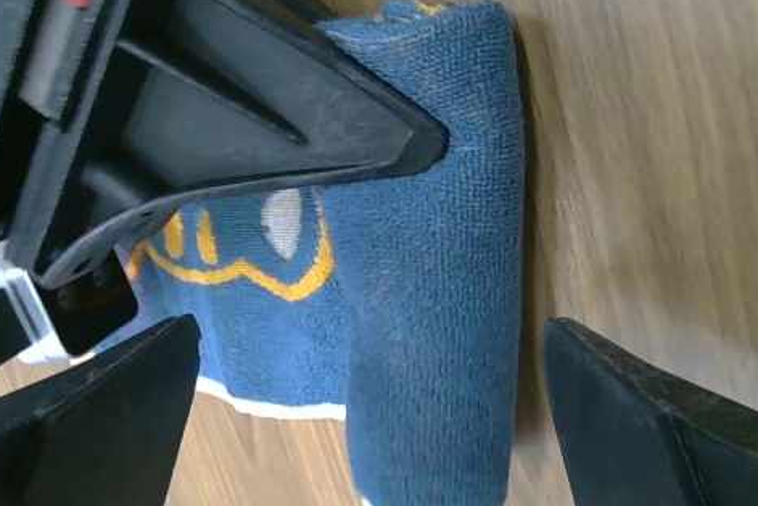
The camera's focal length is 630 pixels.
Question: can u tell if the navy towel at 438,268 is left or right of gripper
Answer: Right.

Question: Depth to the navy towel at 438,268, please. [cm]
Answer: Around 15.6 centimeters.

